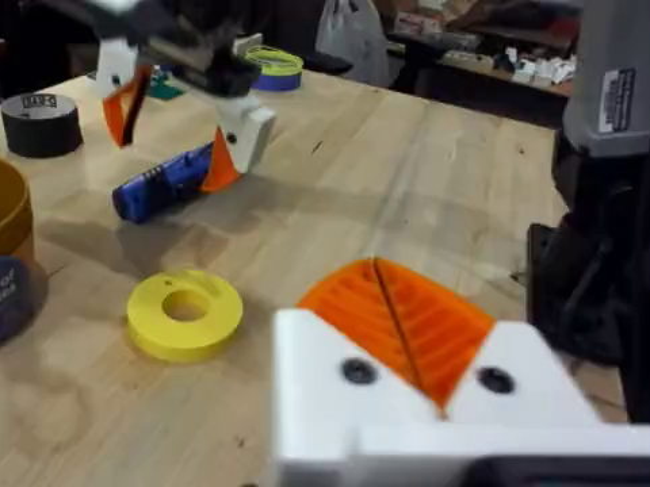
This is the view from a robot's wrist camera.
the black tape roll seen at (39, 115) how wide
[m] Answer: 0.082 metres
